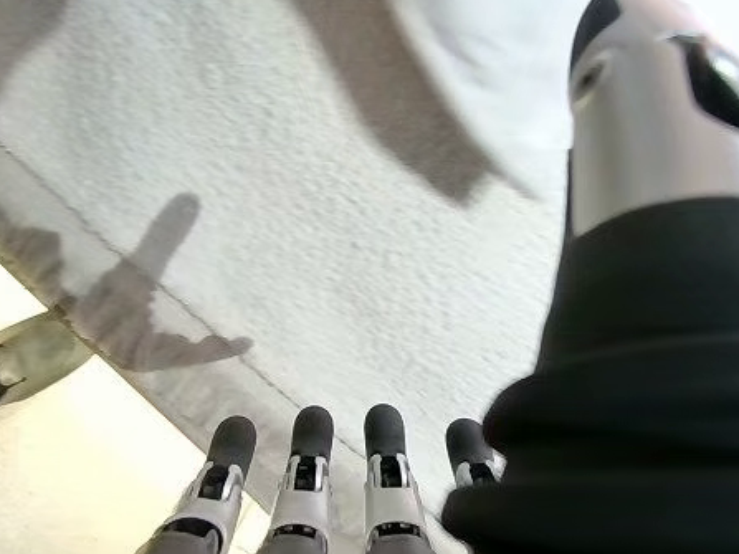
The point at (417, 114) lies at roughly 28.2 cm from the camera.
The camera is separated from the point at (262, 106) by 27.6 cm.
Measured in 3D, the distance from the point at (262, 106) to the point at (420, 17) is 9.5 cm.
The z-distance from the camera to the point at (437, 86) is 28.1 cm.
The distance between the lens and the point at (386, 219) is 29.2 cm.
The vector from the point at (529, 80) to the point at (386, 219) has a length of 10.6 cm.
Measured from the camera, the point at (295, 78) is 27.4 cm away.
